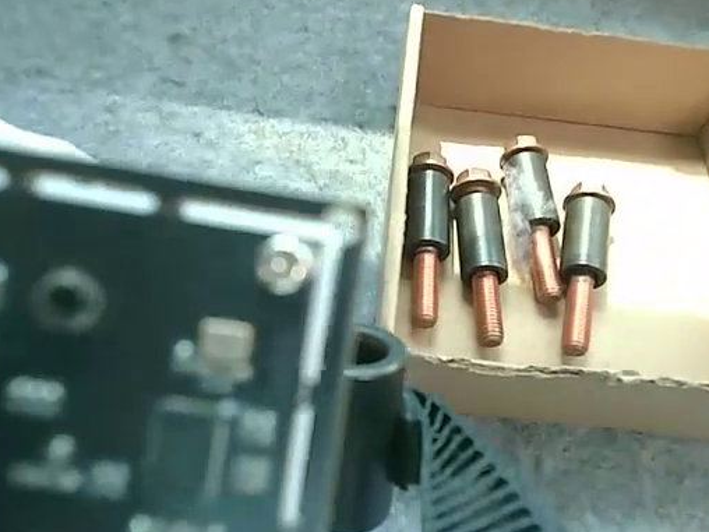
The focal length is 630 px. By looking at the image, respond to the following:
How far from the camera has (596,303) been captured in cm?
24.4

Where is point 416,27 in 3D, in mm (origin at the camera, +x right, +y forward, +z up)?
(24, 247, 93)

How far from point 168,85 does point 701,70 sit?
236mm

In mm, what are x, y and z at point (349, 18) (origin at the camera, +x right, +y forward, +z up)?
(-2, 332, 129)

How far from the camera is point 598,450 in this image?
0.21 metres

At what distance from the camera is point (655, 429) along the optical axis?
0.21 m

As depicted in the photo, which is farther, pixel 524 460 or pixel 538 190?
pixel 538 190

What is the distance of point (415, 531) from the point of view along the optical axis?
0.641 ft

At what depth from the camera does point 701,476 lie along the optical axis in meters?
0.21

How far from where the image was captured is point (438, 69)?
280 millimetres

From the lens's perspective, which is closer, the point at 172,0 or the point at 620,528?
the point at 620,528

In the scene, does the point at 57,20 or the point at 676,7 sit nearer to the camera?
the point at 57,20

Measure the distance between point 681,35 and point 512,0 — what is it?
9.5cm

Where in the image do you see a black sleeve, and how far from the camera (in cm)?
[366,441], 10.7 cm

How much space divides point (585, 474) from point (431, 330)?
0.235 feet

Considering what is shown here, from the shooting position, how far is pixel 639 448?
21.4 cm

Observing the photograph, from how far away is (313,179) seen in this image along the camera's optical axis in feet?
0.89

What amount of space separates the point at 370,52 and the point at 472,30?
0.07 m
